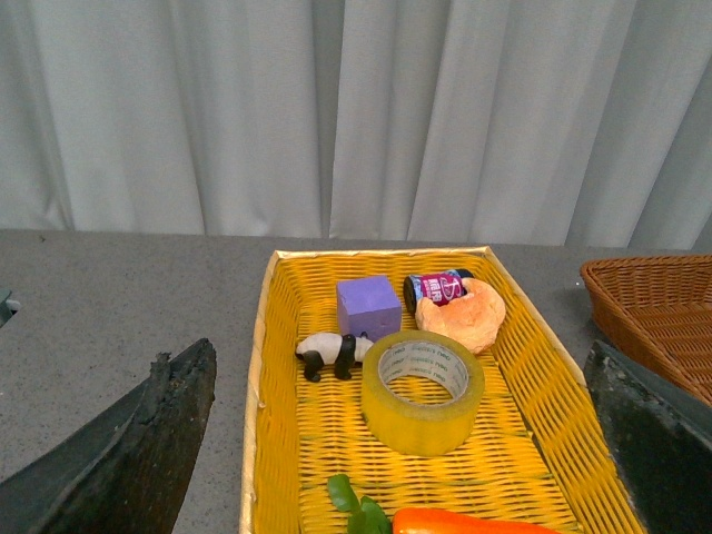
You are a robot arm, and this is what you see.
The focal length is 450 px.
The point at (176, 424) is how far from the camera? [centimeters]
approx. 8.0cm
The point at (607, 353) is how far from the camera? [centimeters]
approx. 9.1cm
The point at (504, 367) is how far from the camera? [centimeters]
approx. 46.6cm
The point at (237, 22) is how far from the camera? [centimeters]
approx. 54.2cm
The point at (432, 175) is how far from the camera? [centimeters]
approx. 64.7cm
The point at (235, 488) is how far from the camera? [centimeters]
approx. 35.5cm
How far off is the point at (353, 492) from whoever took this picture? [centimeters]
approx. 34.2cm
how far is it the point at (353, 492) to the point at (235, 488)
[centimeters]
approx. 9.6cm
